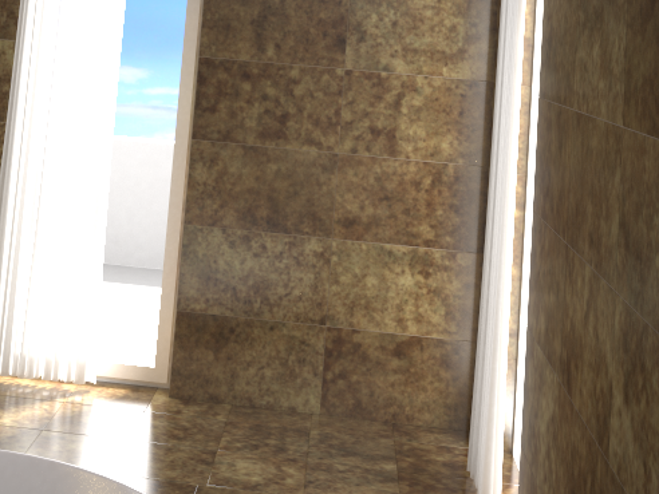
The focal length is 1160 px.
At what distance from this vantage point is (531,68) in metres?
4.80

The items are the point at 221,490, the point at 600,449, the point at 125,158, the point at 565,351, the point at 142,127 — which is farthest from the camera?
the point at 142,127

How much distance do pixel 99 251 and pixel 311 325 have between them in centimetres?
95

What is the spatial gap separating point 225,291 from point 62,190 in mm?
817

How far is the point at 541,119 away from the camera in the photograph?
3756mm

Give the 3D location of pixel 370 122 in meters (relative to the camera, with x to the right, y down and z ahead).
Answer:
(0.18, -0.51, 5.05)

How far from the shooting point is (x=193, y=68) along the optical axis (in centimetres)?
513

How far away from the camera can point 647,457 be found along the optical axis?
2469mm

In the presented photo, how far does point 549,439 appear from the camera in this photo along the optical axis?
3.51m

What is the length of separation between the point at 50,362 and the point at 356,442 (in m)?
1.32

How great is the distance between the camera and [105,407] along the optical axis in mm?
5065

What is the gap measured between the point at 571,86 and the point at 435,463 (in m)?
2.01

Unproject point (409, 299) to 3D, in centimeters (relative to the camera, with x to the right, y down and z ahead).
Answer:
(33, 20, 518)

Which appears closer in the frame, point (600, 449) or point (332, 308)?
point (600, 449)

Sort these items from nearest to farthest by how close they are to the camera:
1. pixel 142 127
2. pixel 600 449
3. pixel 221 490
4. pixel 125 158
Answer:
pixel 600 449 < pixel 221 490 < pixel 125 158 < pixel 142 127

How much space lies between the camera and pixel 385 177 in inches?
200

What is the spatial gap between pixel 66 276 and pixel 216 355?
0.72 m

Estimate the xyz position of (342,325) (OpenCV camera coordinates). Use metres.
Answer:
(0.05, 0.31, 5.20)

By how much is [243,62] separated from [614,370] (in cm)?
267

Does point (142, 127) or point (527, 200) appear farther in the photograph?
point (142, 127)

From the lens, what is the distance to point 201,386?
5259mm

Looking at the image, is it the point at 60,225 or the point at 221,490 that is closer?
the point at 221,490

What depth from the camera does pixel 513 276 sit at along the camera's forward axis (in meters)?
4.95
